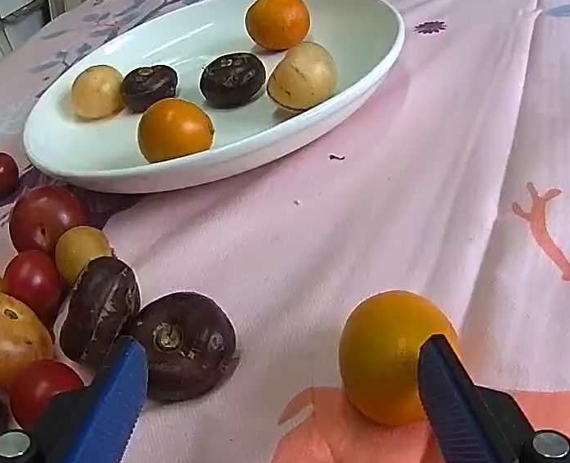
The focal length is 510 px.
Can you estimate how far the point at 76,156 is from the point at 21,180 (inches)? approx. 2.4 inches
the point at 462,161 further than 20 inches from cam no
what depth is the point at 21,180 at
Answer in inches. approx. 12.8 inches
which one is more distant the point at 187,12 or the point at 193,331 the point at 187,12
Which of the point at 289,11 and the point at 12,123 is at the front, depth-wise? the point at 289,11
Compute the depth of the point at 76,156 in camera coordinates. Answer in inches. approx. 11.8 inches
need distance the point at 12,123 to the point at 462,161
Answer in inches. approx. 15.3 inches
